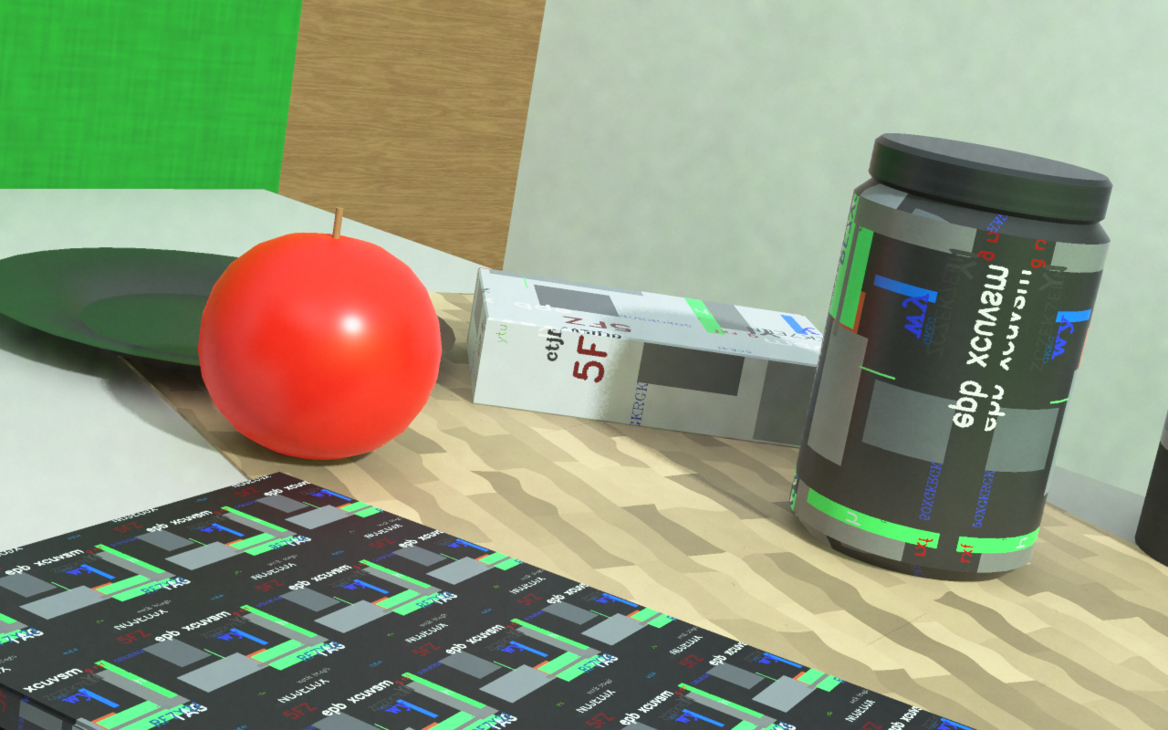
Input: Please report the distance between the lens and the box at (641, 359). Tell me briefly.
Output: Close to 68.9 cm.
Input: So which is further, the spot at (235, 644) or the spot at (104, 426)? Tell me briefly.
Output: The spot at (104, 426), I'd say.
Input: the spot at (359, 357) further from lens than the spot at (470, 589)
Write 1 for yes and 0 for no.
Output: 1
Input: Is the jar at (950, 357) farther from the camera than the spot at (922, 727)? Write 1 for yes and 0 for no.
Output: 1
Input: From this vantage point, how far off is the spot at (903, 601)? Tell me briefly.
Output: 55.0 cm, roughly.
